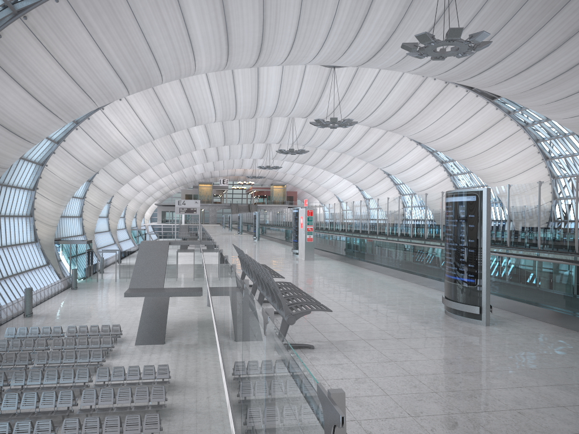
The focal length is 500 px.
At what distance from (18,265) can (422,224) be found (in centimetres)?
3368

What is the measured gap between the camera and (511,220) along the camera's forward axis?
34.5 feet

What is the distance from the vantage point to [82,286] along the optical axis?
46.5m

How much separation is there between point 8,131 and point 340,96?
93.6 feet

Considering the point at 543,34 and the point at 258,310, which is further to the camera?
the point at 543,34

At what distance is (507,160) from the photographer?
165 feet

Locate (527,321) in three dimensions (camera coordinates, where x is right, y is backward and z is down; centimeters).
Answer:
(338, -713, 149)

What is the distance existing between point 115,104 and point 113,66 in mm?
14957

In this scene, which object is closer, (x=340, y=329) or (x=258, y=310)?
(x=258, y=310)

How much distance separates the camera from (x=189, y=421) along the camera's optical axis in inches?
623

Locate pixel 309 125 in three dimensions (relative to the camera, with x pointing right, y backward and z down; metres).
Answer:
(2.53, -63.27, -11.59)

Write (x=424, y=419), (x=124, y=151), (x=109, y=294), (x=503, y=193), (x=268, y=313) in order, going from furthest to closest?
(x=124, y=151), (x=109, y=294), (x=503, y=193), (x=424, y=419), (x=268, y=313)

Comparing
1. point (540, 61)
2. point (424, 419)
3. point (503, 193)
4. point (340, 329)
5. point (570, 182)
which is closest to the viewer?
point (424, 419)

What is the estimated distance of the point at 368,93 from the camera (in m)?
45.7

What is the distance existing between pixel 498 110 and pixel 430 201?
3651 centimetres

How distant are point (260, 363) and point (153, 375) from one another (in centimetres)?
1798

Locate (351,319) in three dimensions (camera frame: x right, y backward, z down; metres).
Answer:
(0.89, -7.18, 1.47)

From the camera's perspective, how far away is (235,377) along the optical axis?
3.45m

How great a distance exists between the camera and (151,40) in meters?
25.7

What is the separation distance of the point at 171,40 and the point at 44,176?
21959 mm

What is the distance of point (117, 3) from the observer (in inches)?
911

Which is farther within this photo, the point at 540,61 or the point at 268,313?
the point at 540,61

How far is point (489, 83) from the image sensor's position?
34983 mm
